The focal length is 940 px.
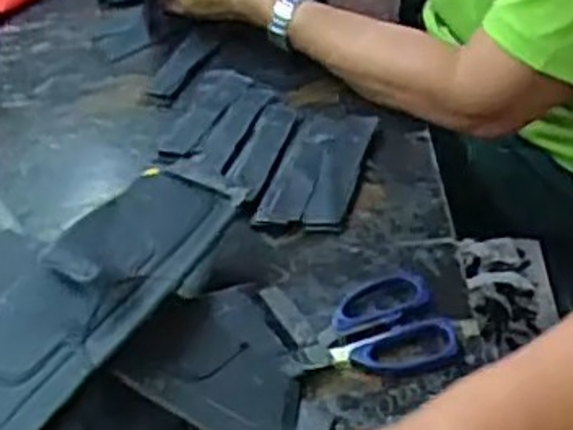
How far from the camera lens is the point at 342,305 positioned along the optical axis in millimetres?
705

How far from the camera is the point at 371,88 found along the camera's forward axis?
0.873 meters

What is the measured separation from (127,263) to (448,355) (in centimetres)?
23.4

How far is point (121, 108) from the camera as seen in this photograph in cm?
89.3

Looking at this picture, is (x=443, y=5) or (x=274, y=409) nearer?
(x=274, y=409)

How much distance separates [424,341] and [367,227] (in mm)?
129

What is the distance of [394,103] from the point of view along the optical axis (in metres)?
0.865

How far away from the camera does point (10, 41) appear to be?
98.6 centimetres

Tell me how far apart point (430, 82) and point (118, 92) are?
0.298m

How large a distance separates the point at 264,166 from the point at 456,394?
50.7cm

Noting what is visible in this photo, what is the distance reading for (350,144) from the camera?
2.730ft

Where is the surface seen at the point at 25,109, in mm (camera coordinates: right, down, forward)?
(-249, -100, 909)

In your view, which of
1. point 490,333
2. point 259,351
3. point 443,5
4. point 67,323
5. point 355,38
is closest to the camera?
point 67,323

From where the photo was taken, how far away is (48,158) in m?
0.842

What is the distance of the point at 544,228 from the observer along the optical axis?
39.27 inches

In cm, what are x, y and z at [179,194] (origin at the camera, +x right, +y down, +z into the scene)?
(-7.9, -1.5, 70.2)

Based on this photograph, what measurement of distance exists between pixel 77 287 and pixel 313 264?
0.709 ft

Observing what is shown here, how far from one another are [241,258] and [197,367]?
0.138 meters

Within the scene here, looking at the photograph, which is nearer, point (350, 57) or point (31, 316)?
point (31, 316)

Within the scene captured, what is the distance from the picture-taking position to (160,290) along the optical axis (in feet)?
2.063

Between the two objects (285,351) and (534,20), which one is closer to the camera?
(285,351)

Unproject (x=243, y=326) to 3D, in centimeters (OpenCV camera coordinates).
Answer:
(-3.1, 7.9, 66.5)

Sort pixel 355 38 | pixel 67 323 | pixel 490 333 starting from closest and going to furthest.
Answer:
pixel 67 323 < pixel 355 38 < pixel 490 333
